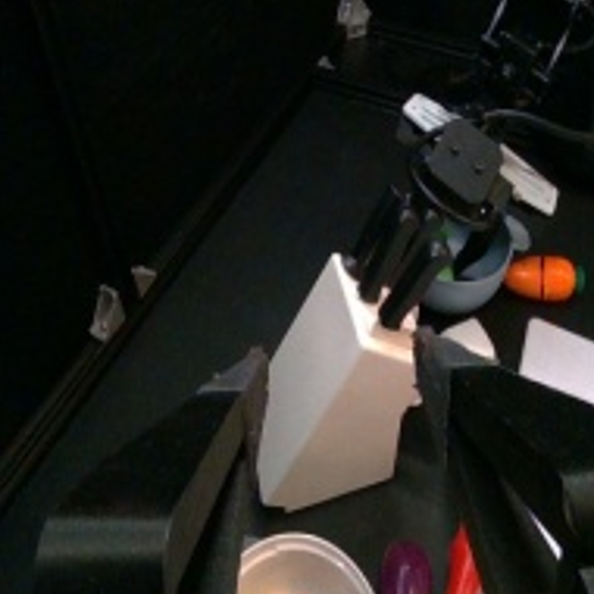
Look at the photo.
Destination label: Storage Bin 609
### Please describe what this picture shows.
The picture shows two dark gripper fingers on either side of a pale knife block with black-handled knives, on a black surface with bowls and several colourful objects nearby.

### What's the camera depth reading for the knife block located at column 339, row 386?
12.4in

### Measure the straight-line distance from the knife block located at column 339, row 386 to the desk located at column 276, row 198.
12.8in

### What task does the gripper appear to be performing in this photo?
Grasping or positioning a knife block

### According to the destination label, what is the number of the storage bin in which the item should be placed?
The item should be placed in Storage Bin 609.

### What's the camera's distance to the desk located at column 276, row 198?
23.9in

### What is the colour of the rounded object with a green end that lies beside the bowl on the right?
The rounded object is orange.

